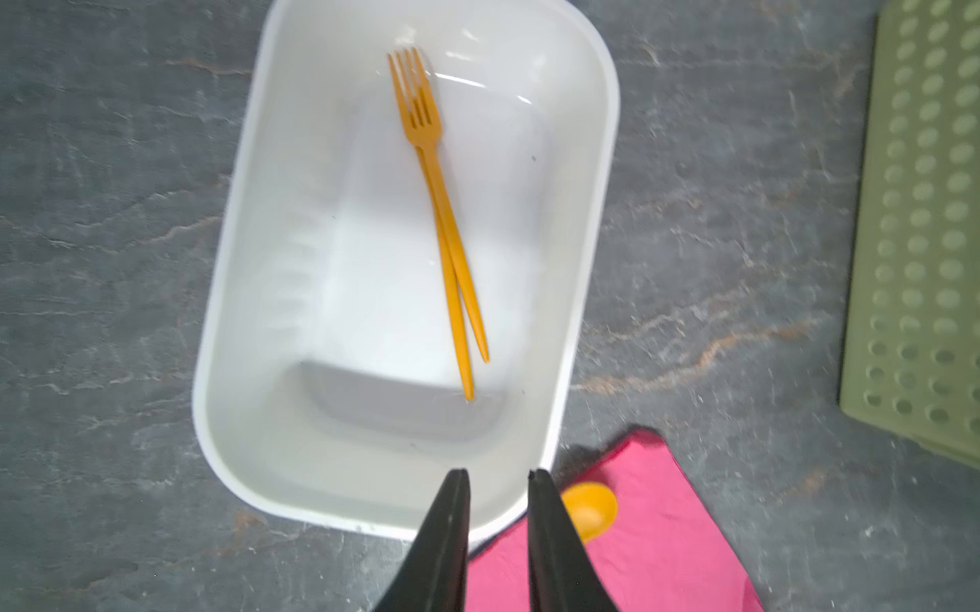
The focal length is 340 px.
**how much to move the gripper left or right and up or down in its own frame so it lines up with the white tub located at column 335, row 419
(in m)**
left 0.100 meters, then down 0.074 meters

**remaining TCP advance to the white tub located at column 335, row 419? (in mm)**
approx. 101 millimeters

